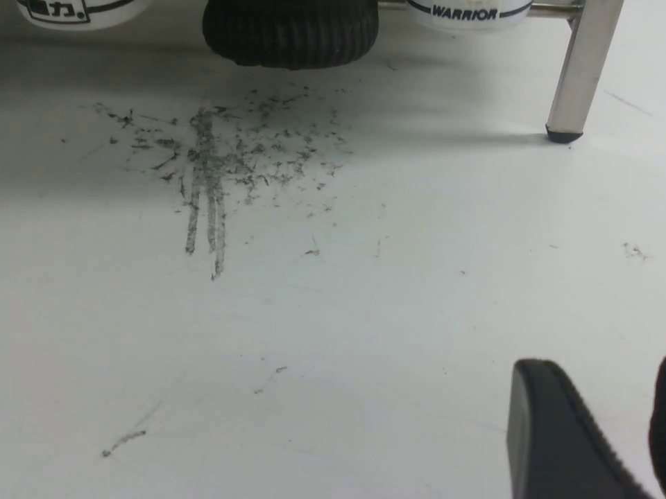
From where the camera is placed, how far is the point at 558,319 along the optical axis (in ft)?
0.933

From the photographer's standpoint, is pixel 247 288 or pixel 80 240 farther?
pixel 80 240

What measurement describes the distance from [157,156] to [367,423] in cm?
21.2

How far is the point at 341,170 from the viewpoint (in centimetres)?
36.6

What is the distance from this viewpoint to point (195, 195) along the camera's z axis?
0.348 meters

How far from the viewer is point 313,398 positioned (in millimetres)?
254

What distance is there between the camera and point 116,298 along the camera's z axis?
292 millimetres

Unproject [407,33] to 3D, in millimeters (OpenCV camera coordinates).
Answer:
(59, -171, 501)

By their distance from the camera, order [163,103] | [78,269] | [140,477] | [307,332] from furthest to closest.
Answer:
[163,103] → [78,269] → [307,332] → [140,477]

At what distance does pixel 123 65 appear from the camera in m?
0.453

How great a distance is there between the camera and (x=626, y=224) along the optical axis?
334 mm

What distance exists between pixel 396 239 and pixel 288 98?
0.152 meters

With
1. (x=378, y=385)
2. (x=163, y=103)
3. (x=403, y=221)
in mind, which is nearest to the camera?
(x=378, y=385)

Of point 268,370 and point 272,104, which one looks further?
point 272,104

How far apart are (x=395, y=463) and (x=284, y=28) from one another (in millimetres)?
193

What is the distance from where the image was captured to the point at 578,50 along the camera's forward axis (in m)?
0.350

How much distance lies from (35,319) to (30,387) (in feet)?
0.119

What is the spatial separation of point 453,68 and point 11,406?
1.169 ft

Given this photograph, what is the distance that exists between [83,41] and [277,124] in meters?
0.186

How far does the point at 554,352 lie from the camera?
271mm

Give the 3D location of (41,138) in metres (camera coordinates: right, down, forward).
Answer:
(-0.174, -0.066, 0.385)

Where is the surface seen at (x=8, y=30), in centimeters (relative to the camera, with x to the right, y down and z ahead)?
(-24.5, -16.6, 49.1)

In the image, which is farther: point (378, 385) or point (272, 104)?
point (272, 104)
